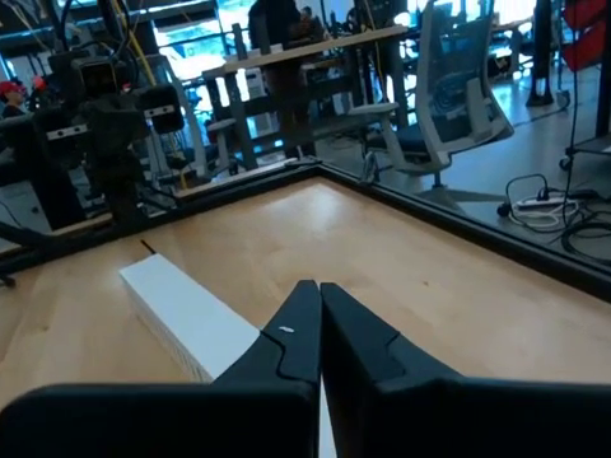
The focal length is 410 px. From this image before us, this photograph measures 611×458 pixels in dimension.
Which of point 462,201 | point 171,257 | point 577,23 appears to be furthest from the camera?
point 577,23

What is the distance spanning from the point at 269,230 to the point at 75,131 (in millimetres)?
288

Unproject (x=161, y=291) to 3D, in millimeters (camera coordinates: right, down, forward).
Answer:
(-145, 63, 407)

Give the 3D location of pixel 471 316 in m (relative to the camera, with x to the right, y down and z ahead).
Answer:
(0.145, 0.077, 0.375)

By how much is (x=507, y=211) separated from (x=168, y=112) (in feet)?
7.688

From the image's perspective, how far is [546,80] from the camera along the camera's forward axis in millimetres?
4349

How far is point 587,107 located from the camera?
3.773m

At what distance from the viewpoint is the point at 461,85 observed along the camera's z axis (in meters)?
2.224

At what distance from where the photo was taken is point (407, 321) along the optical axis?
381 mm

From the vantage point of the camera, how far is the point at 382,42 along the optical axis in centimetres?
264.0

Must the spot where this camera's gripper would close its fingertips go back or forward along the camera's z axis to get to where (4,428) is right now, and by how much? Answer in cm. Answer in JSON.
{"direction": "back", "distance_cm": 7.5}

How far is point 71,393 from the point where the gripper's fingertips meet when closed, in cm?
7.8

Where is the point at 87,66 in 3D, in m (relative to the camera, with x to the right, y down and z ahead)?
(-0.284, -0.211, 0.516)

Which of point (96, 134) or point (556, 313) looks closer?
point (556, 313)

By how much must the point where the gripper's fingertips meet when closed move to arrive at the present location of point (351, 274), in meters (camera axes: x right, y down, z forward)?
(0.049, 0.031, 0.357)

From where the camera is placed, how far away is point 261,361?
6.5cm

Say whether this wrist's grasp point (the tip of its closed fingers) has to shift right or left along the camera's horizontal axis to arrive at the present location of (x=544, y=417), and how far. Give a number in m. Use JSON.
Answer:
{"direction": "right", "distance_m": 0.019}

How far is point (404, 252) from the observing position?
0.491 meters

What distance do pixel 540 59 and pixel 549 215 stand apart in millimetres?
2775

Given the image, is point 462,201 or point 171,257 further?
point 462,201

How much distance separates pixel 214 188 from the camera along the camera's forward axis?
0.819m

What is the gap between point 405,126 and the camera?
2.337 metres

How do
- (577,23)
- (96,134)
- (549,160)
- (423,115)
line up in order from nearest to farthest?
1. (96,134)
2. (423,115)
3. (549,160)
4. (577,23)

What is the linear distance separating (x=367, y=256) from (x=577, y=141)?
3.485 metres

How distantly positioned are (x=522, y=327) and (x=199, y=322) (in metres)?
0.268

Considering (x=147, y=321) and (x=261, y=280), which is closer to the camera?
(x=147, y=321)

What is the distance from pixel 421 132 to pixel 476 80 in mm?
437
